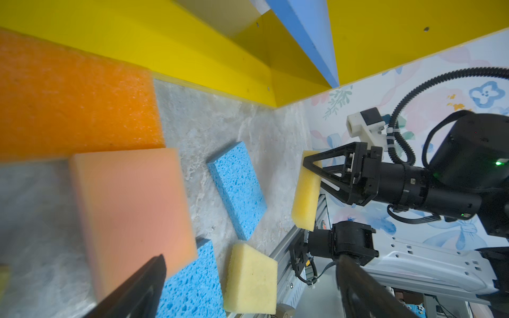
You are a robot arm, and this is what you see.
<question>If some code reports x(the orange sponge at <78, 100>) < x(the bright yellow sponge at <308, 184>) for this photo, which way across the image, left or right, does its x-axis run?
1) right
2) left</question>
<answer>1</answer>
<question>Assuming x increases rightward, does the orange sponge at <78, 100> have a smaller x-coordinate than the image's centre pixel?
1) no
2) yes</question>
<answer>2</answer>
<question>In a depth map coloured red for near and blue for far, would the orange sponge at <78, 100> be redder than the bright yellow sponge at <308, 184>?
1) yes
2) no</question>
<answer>1</answer>
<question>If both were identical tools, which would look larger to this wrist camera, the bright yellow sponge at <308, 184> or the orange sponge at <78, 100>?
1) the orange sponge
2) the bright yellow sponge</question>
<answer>1</answer>
